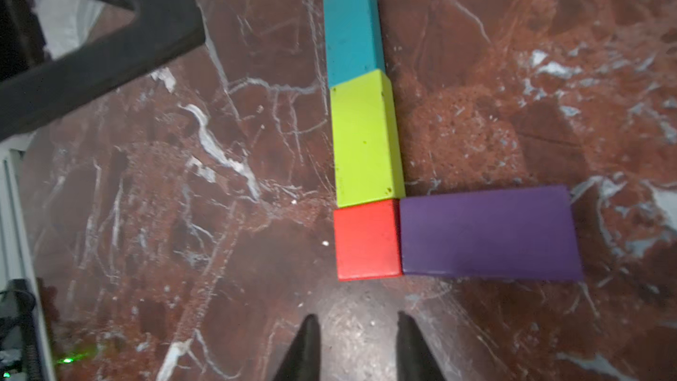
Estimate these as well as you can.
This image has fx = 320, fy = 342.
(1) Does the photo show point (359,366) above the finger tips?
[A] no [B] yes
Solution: A
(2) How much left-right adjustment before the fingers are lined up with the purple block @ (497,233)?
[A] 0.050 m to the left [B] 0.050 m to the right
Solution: B
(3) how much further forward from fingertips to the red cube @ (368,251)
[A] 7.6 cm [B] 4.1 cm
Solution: B
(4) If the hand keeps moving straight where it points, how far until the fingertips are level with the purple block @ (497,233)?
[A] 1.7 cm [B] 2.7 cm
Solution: B
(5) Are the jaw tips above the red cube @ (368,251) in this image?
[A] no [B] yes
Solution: A
